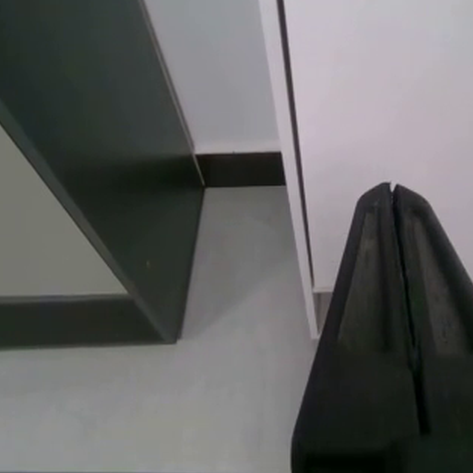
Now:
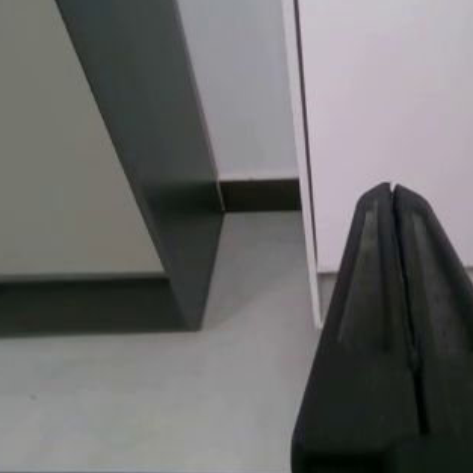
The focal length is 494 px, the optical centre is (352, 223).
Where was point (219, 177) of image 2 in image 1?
[196, 150]
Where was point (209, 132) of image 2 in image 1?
[180, 98]
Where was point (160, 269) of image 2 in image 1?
[124, 289]
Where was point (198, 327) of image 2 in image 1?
[177, 336]
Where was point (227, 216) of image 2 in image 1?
[208, 192]
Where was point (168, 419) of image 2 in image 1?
[146, 448]
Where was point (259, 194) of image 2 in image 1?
[244, 166]
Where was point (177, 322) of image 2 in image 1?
[150, 334]
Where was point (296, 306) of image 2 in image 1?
[290, 307]
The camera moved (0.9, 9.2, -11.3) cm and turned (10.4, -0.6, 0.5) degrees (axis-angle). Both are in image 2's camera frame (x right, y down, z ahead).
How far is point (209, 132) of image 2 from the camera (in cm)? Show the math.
Match in image 1: (180, 98)
Lens distortion: small
With the camera's turn undone = (180, 98) rotated by (-10.4, 0.6, -0.5) degrees = (190, 192)
Parallax in y = 192 - 132 = 60 px
Pixels from centre = 192 - 223 = -31 px
Depth = (focal length × move down - pixels from centre × move ahead) / parallax = (494 × 9.2 - (-31) × (-11.3)) / 60 = (4544.8 - 350.3) / 60 = 4194.5 / 60 = 69.9 cm
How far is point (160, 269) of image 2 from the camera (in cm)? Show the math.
Match in image 1: (124, 289)
Lens distortion: small
With the camera's turn undone = (124, 289) rotated by (-10.4, 0.6, -0.5) degrees = (122, 385)
Parallax in y = 385 - 269 = 116 px
Pixels from centre = 385 - 223 = 162 px
Depth = (focal length × move down - pixels from centre × move ahead) / parallax = (494 × 9.2 - 162 × (-11.3)) / 116 = (4544.8 - (-1830.6)) / 116 = 6375.4 / 116 = 55.0 cm
